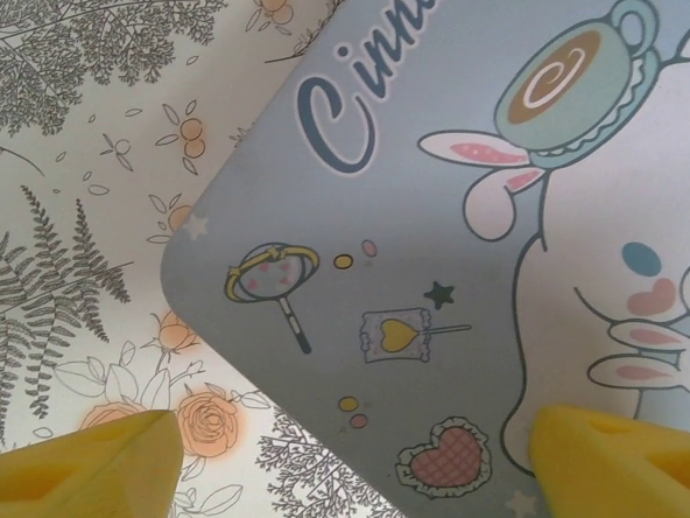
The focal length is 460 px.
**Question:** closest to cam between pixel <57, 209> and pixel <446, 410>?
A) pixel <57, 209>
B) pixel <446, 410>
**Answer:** B

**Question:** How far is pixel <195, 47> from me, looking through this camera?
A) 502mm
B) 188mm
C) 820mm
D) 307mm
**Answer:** B

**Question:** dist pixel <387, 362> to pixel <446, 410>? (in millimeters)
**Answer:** 17mm.

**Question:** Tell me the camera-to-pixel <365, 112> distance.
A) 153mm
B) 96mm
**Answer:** B

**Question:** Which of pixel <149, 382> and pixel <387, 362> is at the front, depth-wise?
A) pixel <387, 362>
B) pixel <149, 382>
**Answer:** A

